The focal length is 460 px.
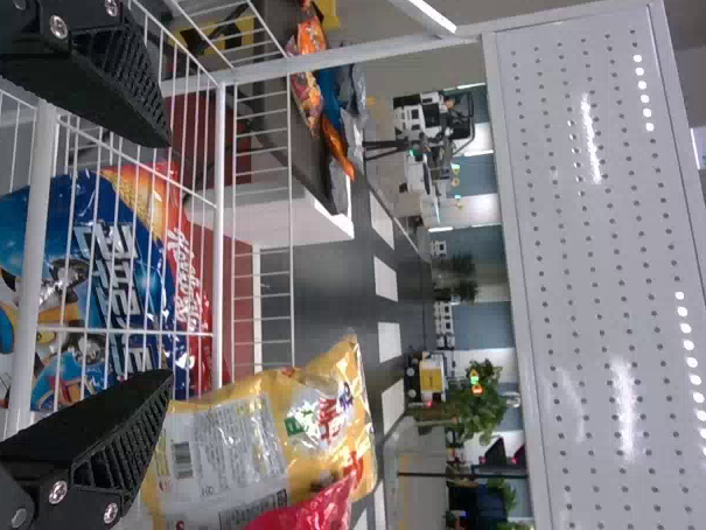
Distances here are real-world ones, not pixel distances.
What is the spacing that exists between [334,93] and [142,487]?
145.6cm

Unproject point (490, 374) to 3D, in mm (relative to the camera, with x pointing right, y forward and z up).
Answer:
(2210, 7402, -1755)

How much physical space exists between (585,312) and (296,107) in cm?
113.6

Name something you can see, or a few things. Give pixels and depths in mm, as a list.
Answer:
- yellow bag (249, 445): 415 mm

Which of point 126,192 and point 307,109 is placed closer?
point 126,192

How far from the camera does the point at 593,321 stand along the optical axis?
0.456 m

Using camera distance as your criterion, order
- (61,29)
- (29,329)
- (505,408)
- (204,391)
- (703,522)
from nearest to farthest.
(61,29), (29,329), (703,522), (204,391), (505,408)

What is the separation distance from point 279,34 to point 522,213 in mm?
1136

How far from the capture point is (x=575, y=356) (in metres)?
0.455

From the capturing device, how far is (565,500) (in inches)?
17.19

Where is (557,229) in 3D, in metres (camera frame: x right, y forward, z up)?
(0.213, 0.478, 0.037)

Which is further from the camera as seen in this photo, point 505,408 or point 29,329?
point 505,408

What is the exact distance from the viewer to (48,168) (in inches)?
13.22

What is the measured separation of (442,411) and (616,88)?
7.259 m

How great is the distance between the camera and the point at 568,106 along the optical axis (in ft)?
1.621

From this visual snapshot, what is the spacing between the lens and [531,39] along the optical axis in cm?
51.7

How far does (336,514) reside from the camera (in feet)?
1.468

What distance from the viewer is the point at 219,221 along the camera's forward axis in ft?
1.878
